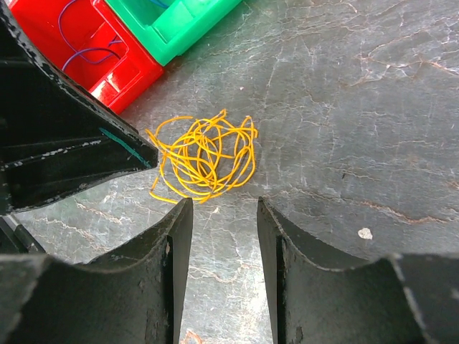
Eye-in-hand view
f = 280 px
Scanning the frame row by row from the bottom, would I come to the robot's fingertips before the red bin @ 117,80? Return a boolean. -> true
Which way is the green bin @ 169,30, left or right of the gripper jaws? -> left
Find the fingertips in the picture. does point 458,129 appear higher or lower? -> higher
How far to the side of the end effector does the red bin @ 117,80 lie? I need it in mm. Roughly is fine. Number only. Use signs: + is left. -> 90
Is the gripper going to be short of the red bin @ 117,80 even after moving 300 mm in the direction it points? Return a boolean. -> false
